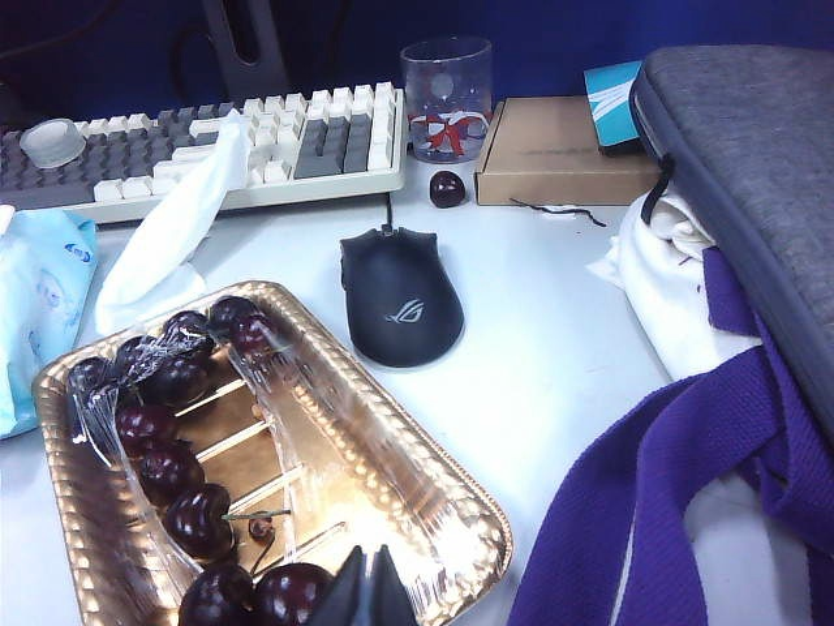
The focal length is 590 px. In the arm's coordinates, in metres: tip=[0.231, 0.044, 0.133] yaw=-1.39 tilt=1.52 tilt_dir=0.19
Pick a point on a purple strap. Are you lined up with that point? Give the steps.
Purple strap: pixel (678, 445)
Where the gripper would land, going straight down: below the image
Error right in the image ≈ 0.089 m
Error up in the image ≈ 0.093 m
Image right, in the arm's axes = (cos(yaw), sin(yaw)) = (cos(-1.39), sin(-1.39)) = (0.180, -0.984)
Image up, in the arm's axes = (-sin(yaw), cos(yaw)) = (0.984, 0.180)
Move = error right · image right + error up · image up = 0.089 · (0.180, -0.984) + 0.093 · (0.984, 0.180) = (0.108, -0.071) m
Target = tip + move = (0.231, 0.044) + (0.108, -0.071) = (0.339, -0.027) m
Distance to move = √(0.108² + (-0.071)²) = 0.129 m
Lined up (within 0.02 m)? 0.129 ≥ 0.02, so no
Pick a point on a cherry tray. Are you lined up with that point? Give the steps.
Cherry tray: pixel (248, 450)
Where the gripper would land, going straight down: below the image
Error right in the image ≈ -0.090 m
Error up in the image ≈ 0.134 m
Image right, in the arm's axes = (cos(yaw), sin(yaw)) = (cos(-1.39), sin(-1.39)) = (0.180, -0.984)
Image up, in the arm's axes = (-sin(yaw), cos(yaw)) = (0.984, 0.180)
Move = error right · image right + error up · image up = -0.090 · (0.180, -0.984) + 0.134 · (0.984, 0.180) = (0.116, 0.113) m
Target = tip + move = (0.231, 0.044) + (0.116, 0.113) = (0.347, 0.157) m
Distance to move = √(0.116² + 0.113²) = 0.162 m
Lined up (within 0.02 m)? 0.162 ≥ 0.02, so no
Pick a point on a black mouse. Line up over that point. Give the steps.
Black mouse: pixel (402, 298)
Where the gripper would land, going straight down: below the image
Error right in the image ≈ -0.017 m
Error up in the image ≈ 0.209 m
Image right, in the arm's axes = (cos(yaw), sin(yaw)) = (cos(-1.39), sin(-1.39)) = (0.180, -0.984)
Image up, in the arm's axes = (-sin(yaw), cos(yaw)) = (0.984, 0.180)
Move = error right · image right + error up · image up = -0.017 · (0.180, -0.984) + 0.209 · (0.984, 0.180) = (0.203, 0.054) m
Target = tip + move = (0.231, 0.044) + (0.203, 0.054) = (0.434, 0.098) m
Distance to move = √(0.203² + 0.054²) = 0.210 m
Already lined up (within 0.02 m)? 0.210 ≥ 0.02, so no
